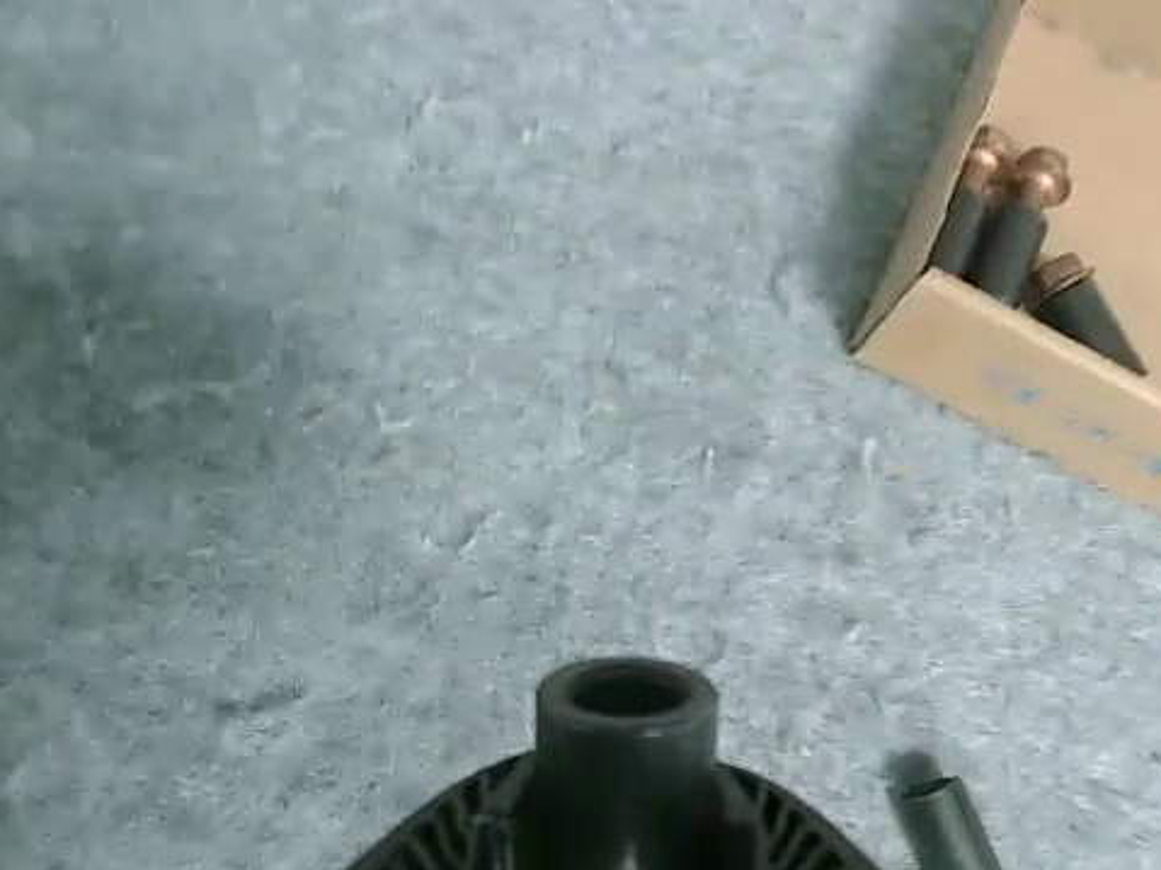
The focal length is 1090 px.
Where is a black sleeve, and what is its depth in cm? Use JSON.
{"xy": [621, 846], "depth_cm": 11.3}
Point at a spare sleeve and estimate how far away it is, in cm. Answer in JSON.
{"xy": [944, 839], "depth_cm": 28.8}
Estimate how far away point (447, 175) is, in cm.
31.6
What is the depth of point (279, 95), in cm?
31.1
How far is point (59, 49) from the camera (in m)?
0.30
